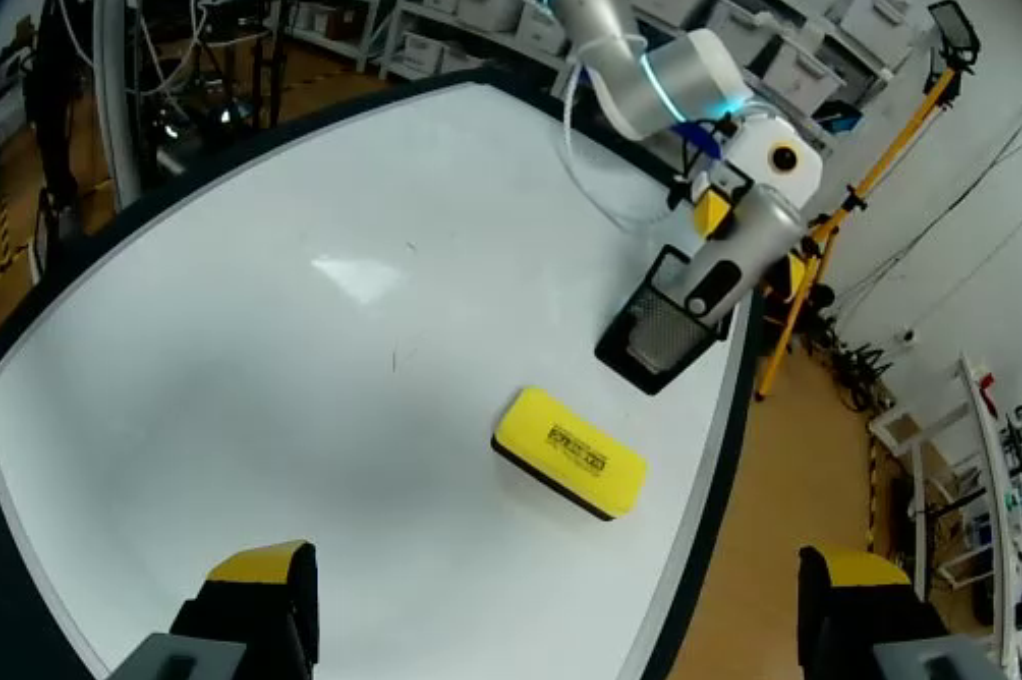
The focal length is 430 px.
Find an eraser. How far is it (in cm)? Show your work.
Location: (569, 450)
Opposite edges: (503, 410), (638, 498)
Size in pixels = √((638 − 503)² + (498 − 410)²) = 161 px
Real size ≈ 11.4 cm
Depth = focal length × real size / size in pixels = 430 × 11.4 / 161 = 30.4 cm
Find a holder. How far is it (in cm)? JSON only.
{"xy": [650, 343], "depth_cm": 35.6}
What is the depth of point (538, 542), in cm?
27.4
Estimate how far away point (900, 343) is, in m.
2.103
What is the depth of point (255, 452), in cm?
22.7
